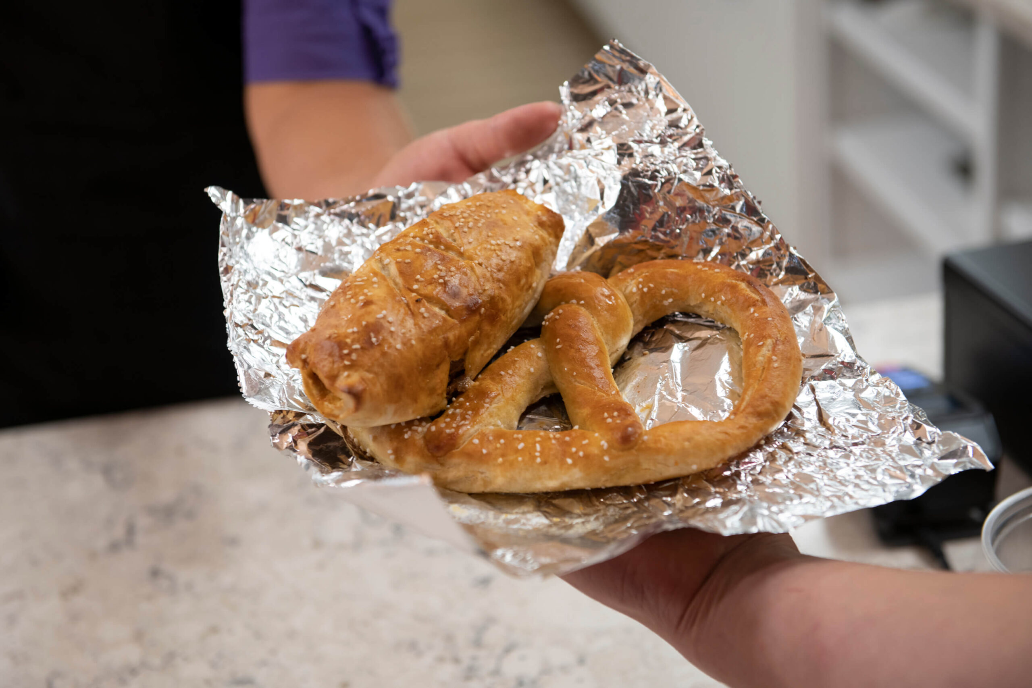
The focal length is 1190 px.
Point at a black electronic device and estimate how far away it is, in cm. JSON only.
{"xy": [951, 492], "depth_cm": 52.0}
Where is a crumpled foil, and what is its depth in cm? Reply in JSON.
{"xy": [668, 369], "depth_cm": 49.6}
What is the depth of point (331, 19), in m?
0.714
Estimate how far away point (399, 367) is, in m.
0.436
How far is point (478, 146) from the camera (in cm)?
59.5
